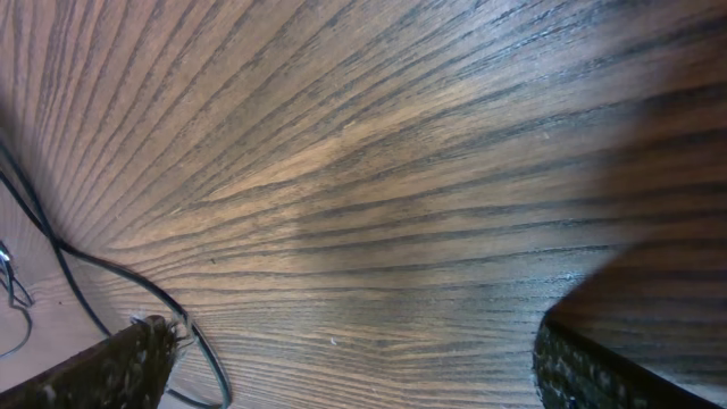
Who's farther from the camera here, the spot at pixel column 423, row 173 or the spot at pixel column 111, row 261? spot at pixel column 111, row 261
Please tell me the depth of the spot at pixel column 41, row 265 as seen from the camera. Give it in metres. 0.364
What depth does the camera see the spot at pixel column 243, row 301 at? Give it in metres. 0.174
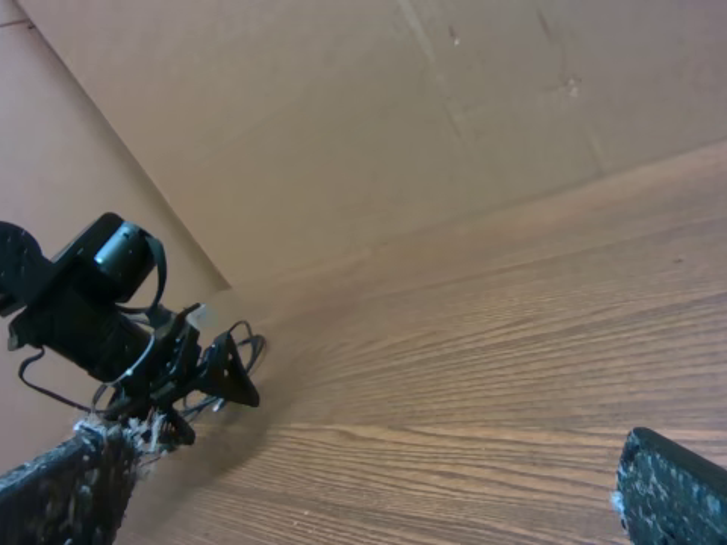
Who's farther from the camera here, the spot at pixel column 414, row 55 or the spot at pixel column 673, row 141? spot at pixel column 414, row 55
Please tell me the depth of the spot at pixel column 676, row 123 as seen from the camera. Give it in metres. 0.504
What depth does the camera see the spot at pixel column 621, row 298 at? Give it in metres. 0.381
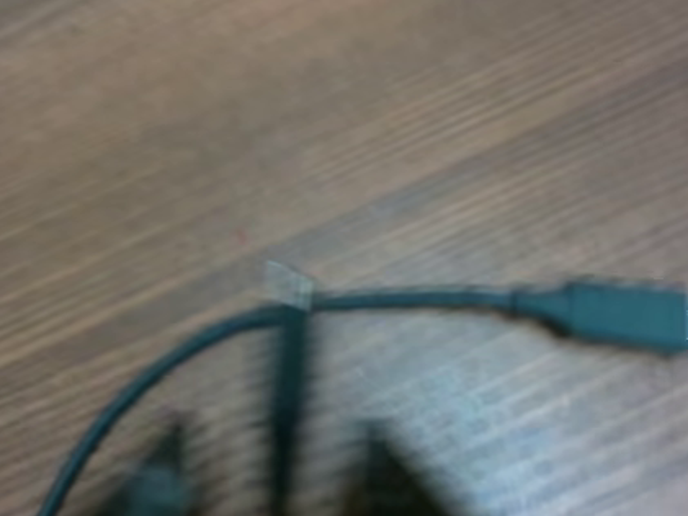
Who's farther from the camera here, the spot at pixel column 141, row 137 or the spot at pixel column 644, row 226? spot at pixel column 141, row 137
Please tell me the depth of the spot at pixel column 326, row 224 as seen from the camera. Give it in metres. 0.155
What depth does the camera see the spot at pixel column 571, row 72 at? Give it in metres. 0.176
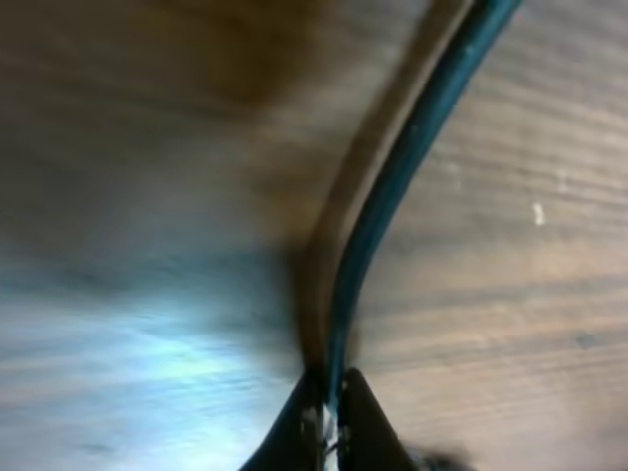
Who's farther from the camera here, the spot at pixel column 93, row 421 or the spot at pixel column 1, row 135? spot at pixel column 93, row 421
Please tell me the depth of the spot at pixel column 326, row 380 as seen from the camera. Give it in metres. 0.089
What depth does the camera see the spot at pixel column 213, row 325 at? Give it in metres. 0.075
